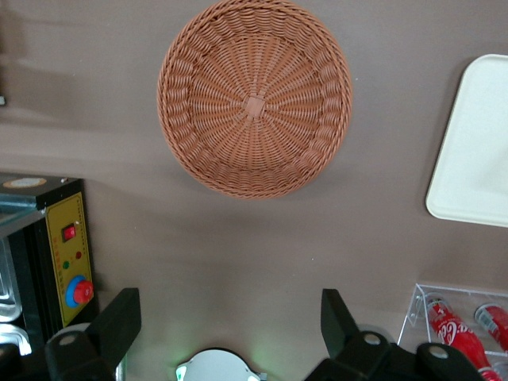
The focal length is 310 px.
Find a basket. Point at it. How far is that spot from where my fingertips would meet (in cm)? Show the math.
Where the fingertips would meet: at (233, 293), depth ≈ 16.3 cm
Basket: at (255, 97), depth ≈ 50.0 cm
Ahead = object depth - fingertip depth = 50.0 - 16.3 = 33.7 cm
Right of the fingertips ≈ 1.0 cm
Down from the fingertips ≈ -21.1 cm
Straight-line distance = sqrt(ahead^2 + right^2 + down^2) = sqrt(33.7^2 + 1.0^2 + (-21.1)^2) = 39.8 cm
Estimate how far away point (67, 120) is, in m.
0.549
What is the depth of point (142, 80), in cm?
51.9
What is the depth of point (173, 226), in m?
0.596
